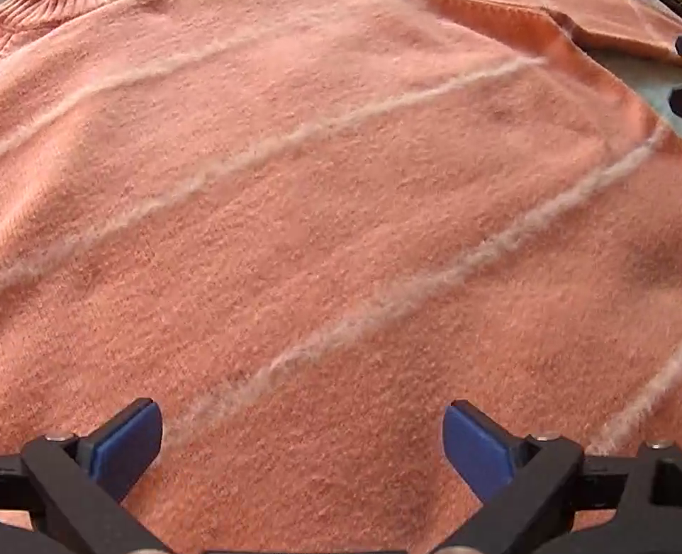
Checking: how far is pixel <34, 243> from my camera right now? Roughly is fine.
18 cm from the camera.
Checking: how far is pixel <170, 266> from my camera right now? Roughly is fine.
19 cm from the camera.
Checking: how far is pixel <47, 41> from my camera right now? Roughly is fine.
25 cm from the camera.
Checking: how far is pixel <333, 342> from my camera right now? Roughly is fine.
18 cm from the camera.
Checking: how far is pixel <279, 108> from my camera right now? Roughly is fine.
24 cm from the camera.
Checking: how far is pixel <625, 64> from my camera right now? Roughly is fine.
34 cm from the camera.
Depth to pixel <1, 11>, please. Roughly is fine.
Approximately 27 cm.
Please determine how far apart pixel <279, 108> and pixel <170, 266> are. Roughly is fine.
I'd say 10 cm.
